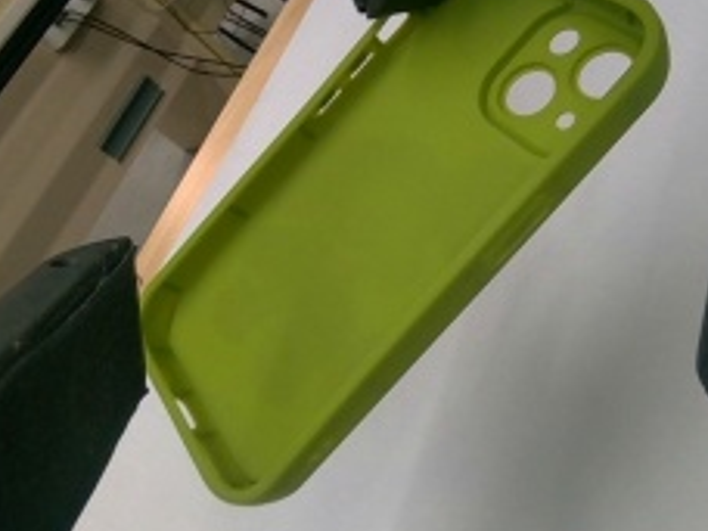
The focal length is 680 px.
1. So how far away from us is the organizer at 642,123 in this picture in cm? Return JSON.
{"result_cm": null}
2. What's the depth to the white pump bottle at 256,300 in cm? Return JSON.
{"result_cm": null}
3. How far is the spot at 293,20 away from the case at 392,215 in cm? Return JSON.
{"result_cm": 52.6}
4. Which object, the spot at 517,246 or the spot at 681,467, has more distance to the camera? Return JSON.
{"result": "spot at 681,467"}
